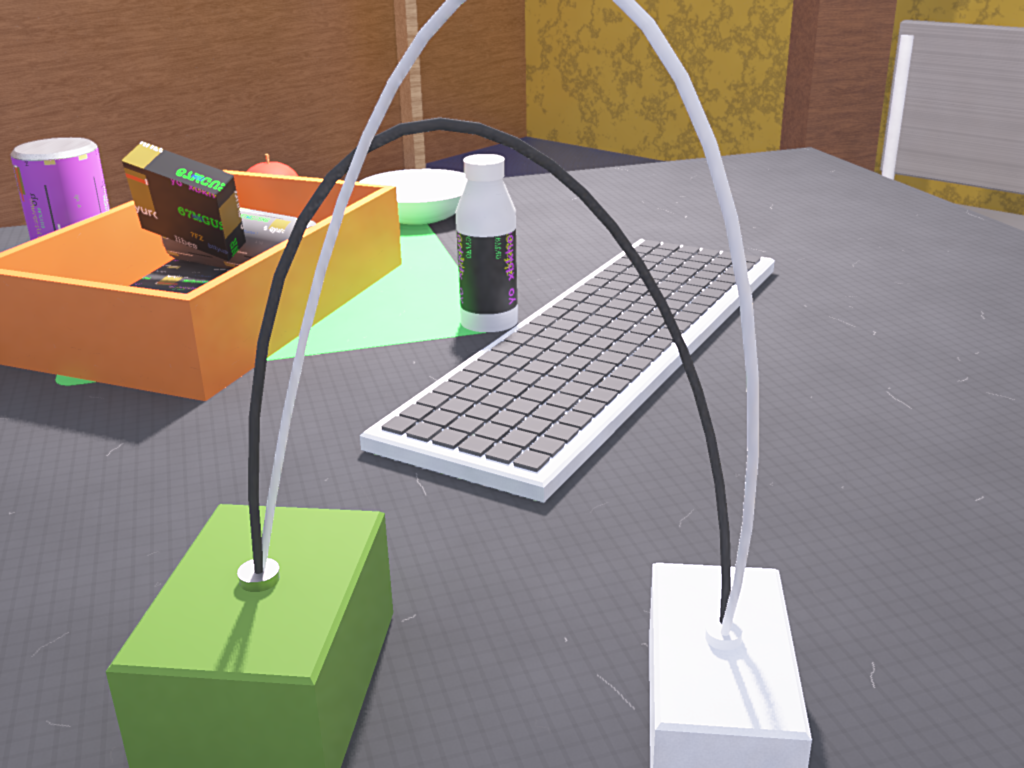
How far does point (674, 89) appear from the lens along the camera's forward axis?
450.2cm

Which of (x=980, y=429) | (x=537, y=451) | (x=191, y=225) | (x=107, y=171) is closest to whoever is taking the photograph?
(x=537, y=451)

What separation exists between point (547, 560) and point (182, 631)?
8.00 inches

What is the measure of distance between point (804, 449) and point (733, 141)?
3.975 meters

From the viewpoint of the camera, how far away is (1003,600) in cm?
50.4

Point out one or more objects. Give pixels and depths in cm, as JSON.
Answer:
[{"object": "box", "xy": [185, 200], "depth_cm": 80.2}, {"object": "bottle", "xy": [486, 248], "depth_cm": 78.7}]

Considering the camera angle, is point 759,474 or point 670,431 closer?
point 759,474

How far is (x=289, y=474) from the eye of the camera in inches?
24.65

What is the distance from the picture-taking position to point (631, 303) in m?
0.823

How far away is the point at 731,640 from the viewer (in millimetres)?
407

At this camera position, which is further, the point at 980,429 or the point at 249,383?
the point at 249,383

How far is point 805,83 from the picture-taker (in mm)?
2762

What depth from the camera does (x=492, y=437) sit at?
628 millimetres

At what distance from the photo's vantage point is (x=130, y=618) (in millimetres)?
505

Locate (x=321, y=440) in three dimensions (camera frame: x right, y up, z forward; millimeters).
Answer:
(-122, -36, 664)

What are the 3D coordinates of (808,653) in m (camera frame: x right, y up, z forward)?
(0.136, -0.123, 0.473)

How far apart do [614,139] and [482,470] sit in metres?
4.399

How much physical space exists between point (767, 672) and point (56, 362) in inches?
22.66
